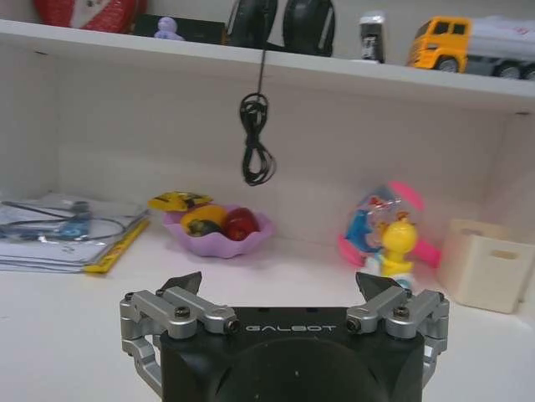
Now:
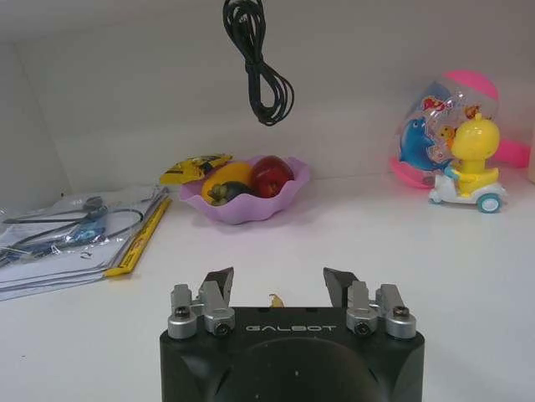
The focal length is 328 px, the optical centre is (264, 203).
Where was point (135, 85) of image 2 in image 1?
[149, 119]
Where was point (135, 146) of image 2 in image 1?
[131, 168]
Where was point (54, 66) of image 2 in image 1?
[85, 85]
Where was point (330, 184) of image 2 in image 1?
[287, 243]
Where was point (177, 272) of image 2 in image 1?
[146, 282]
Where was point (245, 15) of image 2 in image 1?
[255, 110]
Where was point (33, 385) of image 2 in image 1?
[12, 340]
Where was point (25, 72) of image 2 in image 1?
[57, 82]
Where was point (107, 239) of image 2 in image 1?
[90, 240]
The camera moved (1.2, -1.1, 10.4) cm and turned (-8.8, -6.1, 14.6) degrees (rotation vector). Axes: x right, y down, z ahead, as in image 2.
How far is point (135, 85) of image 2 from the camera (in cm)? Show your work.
In image 1: (149, 119)
Lens distortion: small
Without the rotation = (149, 119) rotated by (8.8, 6.1, -14.6) degrees = (159, 96)
Disparity in x = 159 − 135 = 24 px
Pixels from centre = 159 − 264 = -105 px
Depth = (focal length × move right − pixels from centre × move ahead) / disparity = (328 × 1.2 − (-105) × 10.4) / 24 = (393.6 − (-1092)) / 24 = 1485.6 / 24 = 61.9 cm
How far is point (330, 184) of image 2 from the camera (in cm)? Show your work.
In image 1: (287, 243)
Lens distortion: small
Without the rotation = (287, 243) rotated by (8.8, 6.1, -14.6) degrees = (325, 182)
Disparity in x = 325 − 330 = -5 px, too small to triangulate
Depth ≈ 59.6 cm
